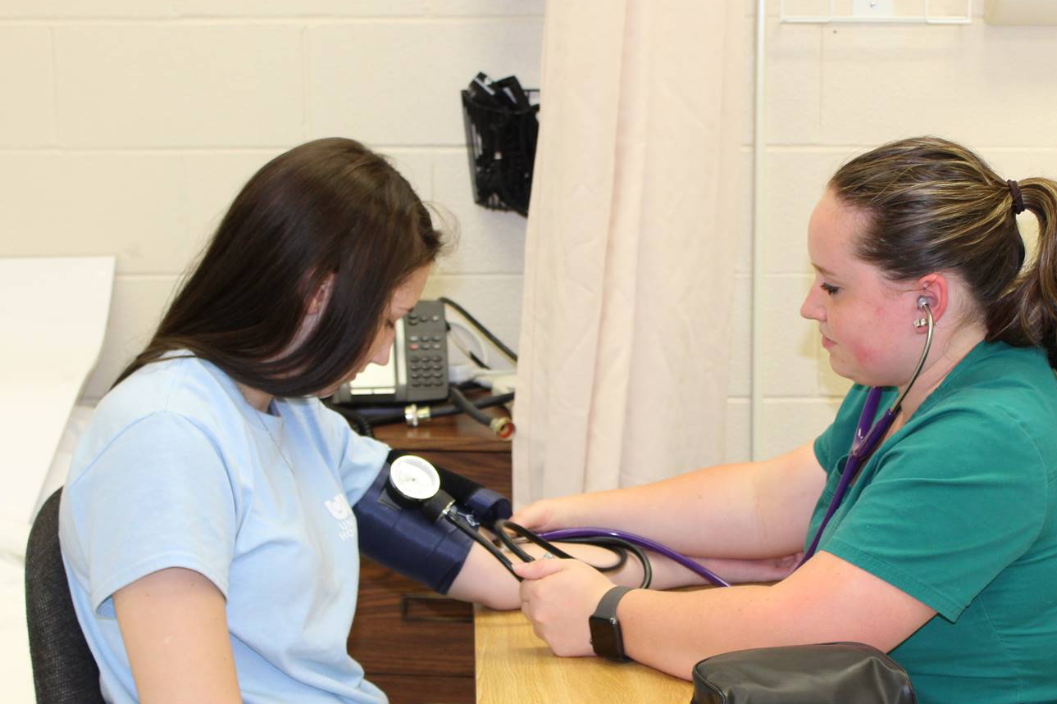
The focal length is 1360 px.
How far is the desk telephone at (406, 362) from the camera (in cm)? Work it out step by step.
Edges: (329, 397), (448, 396)
Actual size parallel to the image plane ≈ 20.5 cm
Size in the image = sqrt((448 - 329)^2 + (397 - 396)^2) = 119 px
Depth = focal length * actual size / size in the image = 1360 * 20.5 / 119 = 234.3 cm
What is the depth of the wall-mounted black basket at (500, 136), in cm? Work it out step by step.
Edges: (503, 77), (493, 210)
Actual size parallel to the image plane ≈ 24.5 cm
Size in the image = sqrt((503 - 493)^2 + (210 - 77)^2) = 133 px
Depth = focal length * actual size / size in the image = 1360 * 24.5 / 133 = 250.5 cm
